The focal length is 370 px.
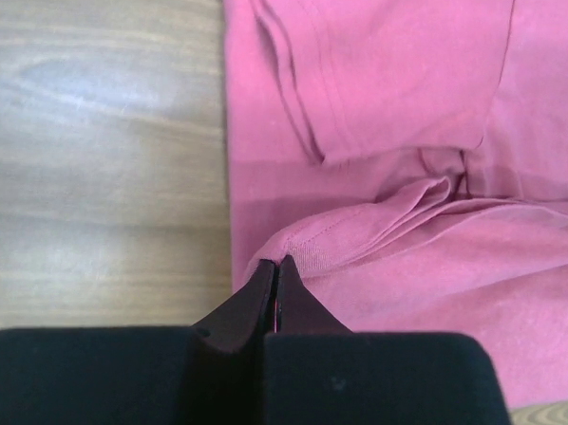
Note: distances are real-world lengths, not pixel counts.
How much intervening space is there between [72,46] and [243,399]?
176mm

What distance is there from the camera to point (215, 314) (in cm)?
9.0

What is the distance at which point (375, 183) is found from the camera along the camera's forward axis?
208 mm

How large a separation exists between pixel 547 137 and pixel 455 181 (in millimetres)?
69

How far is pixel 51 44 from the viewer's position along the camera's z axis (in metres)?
0.166

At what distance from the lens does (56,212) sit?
0.181 metres

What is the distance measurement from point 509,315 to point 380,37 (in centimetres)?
19.0

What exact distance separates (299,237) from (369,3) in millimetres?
126

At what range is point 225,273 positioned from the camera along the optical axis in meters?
0.208

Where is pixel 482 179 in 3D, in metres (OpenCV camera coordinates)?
(0.117, -0.019, 0.216)

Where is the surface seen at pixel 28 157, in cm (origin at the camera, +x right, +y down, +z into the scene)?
(-11.7, -2.5, 17.3)

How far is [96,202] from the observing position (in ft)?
0.603

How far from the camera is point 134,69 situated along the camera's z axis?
0.176 m

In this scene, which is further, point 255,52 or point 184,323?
point 184,323

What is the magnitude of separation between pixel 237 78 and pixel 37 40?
0.287 ft

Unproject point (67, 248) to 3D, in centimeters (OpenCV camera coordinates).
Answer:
(-10.7, 1.8, 18.5)

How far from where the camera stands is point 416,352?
3.1 cm

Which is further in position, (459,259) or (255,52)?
(459,259)

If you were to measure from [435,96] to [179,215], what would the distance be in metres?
0.152

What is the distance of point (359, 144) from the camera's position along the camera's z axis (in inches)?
7.70

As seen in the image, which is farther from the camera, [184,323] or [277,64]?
[184,323]
